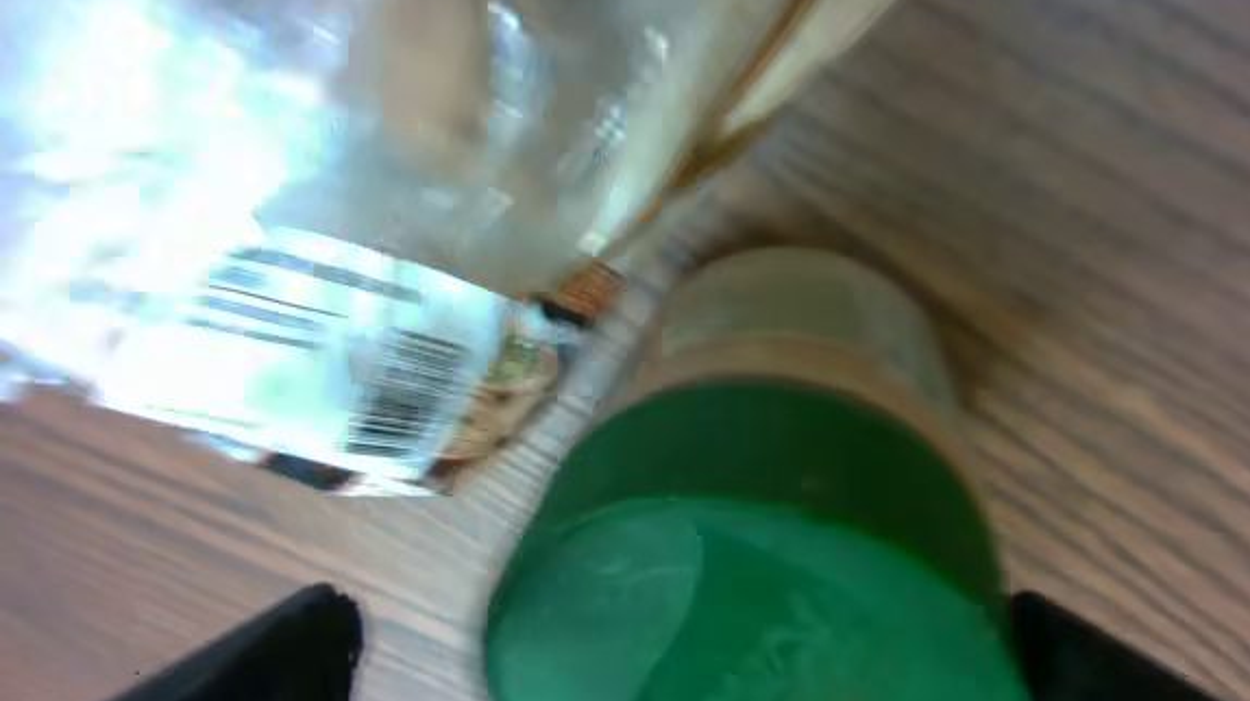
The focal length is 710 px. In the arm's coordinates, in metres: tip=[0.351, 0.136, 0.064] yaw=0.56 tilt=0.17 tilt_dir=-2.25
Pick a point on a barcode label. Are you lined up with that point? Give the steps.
Barcode label: at (414, 390)
Going straight down, the gripper lands at: (689, 626)
Error right in the image ≈ -0.052 m
Error up in the image ≈ 0.016 m
Image right, in the arm's axes = (cos(yaw), sin(yaw)) = (cos(0.56), sin(0.56)) = (0.847, 0.531)
Image up, in the arm's axes = (-sin(yaw), cos(yaw)) = (-0.531, 0.847)
Move = error right × image right + error up × image up = -0.052 × (0.847, 0.531) + 0.016 × (-0.531, 0.847) = (-0.053, -0.014) m
Target = tip + move = (0.351, 0.136) + (-0.053, -0.014) = (0.298, 0.122) m
Distance to move = √((-0.053)² + (-0.014)²) = 0.055 m
Lined up (within 0.02 m)? 0.055 ≥ 0.02, so no
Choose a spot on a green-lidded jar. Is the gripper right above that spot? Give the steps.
Green-lidded jar: at (748, 610)
Going straight down, the gripper lands at: (689, 626)
Error right in the image ≈ 0.008 m
Error up in the image ≈ 0.017 m
Image right, in the arm's axes = (cos(yaw), sin(yaw)) = (cos(0.56), sin(0.56)) = (0.847, 0.531)
Image up, in the arm's axes = (-sin(yaw), cos(yaw)) = (-0.531, 0.847)
Move = error right × image right + error up × image up = 0.008 × (0.847, 0.531) + 0.017 × (-0.531, 0.847) = (-0.002, 0.019) m
Target = tip + move = (0.351, 0.136) + (-0.002, 0.019) = (0.349, 0.155) m
Distance to move = √((-0.002)² + 0.019²) = 0.019 m
Lined up (within 0.02 m)? 0.019 < 0.02, so yes
